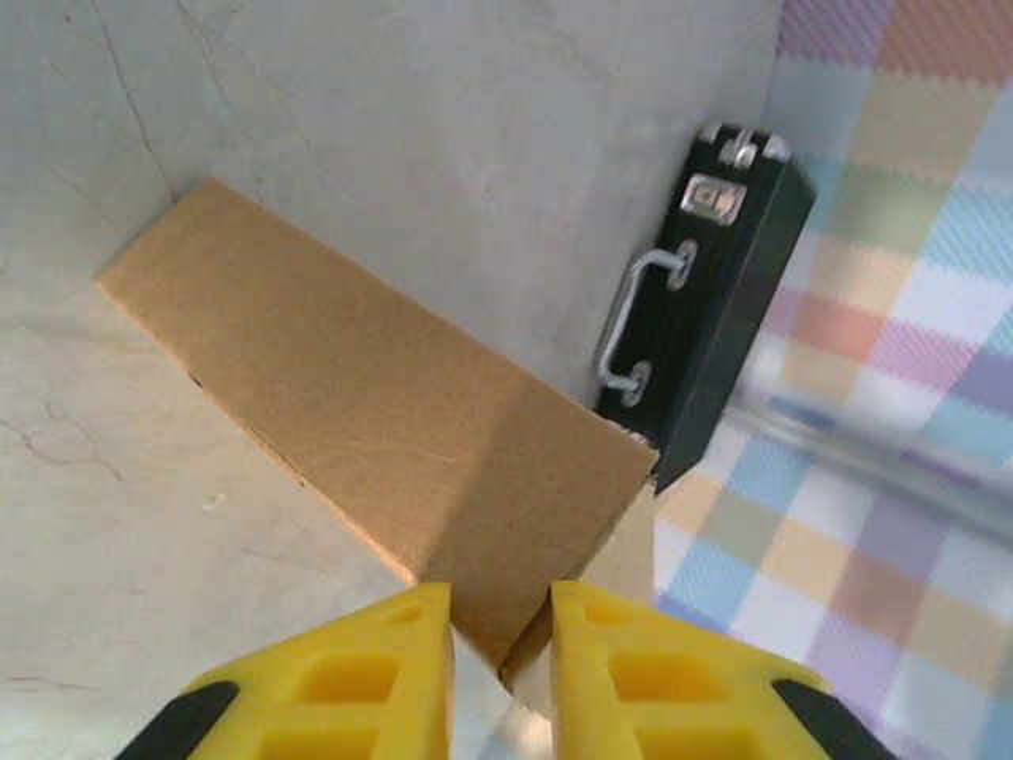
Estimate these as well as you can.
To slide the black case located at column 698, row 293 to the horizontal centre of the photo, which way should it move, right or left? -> left
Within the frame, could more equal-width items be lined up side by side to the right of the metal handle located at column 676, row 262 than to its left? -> no
